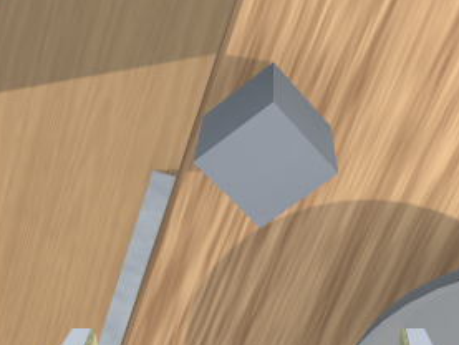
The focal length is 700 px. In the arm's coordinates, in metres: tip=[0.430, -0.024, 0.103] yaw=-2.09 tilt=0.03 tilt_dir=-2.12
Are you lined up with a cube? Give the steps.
Cube: pixel (265, 146)
Going straight down, the gripper lands at: (258, 142)
Error right in the image ≈ 0.003 m
Error up in the image ≈ -0.002 m
Image right, in the arm's axes = (cos(yaw), sin(yaw)) = (cos(-2.09), sin(-2.09)) = (-0.496, -0.868)
Image up, in the arm's axes = (-sin(yaw), cos(yaw)) = (0.868, -0.496)
Move = error right × image right + error up × image up = 0.003 × (-0.496, -0.868) + (-0.002) × (0.868, -0.496) = (-0.003, -0.002) m
New position = tip + move = (0.430, -0.024) + (-0.003, -0.002) = (0.427, -0.026) m
Distance to move = √((-0.003)² + (-0.002)²) = 0.004 m
Lined up (within 0.02 m)? 0.004 < 0.02, so yes
